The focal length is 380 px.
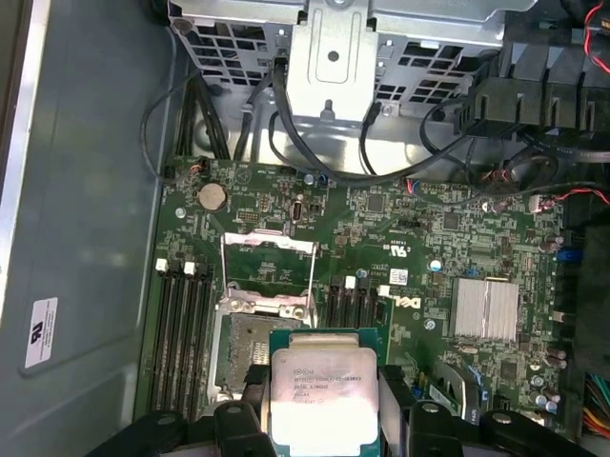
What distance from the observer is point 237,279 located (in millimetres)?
283

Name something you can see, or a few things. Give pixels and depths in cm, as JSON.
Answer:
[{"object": "cpu cover", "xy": [272, 305], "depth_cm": 27.4}]

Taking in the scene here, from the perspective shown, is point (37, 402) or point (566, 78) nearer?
point (37, 402)

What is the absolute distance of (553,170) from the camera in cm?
27.6

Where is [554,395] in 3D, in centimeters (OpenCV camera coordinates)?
(18.1, 11.7, 26.9)

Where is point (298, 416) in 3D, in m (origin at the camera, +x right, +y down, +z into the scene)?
(-0.002, 0.072, 0.148)

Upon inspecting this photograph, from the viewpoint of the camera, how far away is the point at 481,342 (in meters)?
0.278

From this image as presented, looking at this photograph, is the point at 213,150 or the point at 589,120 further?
the point at 213,150

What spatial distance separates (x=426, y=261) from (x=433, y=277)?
0.013 m

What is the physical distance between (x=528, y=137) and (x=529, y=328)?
14.3 centimetres

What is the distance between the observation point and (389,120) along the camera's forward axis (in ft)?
0.995

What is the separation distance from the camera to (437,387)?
239 millimetres

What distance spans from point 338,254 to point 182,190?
12.8 centimetres

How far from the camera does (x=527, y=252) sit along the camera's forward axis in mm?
282

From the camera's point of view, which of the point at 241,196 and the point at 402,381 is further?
the point at 241,196

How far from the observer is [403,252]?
283 millimetres

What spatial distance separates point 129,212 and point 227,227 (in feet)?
0.229

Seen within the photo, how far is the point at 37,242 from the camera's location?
161 millimetres
